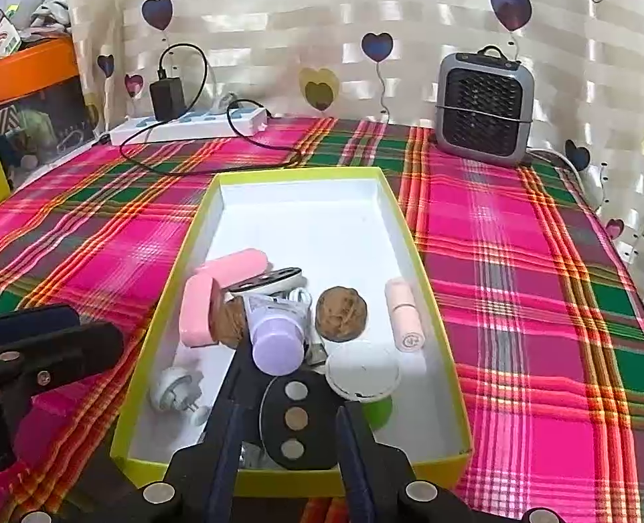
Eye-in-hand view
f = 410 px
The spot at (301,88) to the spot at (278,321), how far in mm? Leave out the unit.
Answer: 520
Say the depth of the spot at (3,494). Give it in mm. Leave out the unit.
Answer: 142
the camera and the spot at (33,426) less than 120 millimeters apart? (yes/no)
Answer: No
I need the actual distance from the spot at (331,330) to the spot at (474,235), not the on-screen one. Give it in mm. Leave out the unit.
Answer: 181
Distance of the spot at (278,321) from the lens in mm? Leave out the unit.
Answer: 182
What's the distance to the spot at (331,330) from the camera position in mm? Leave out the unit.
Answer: 221
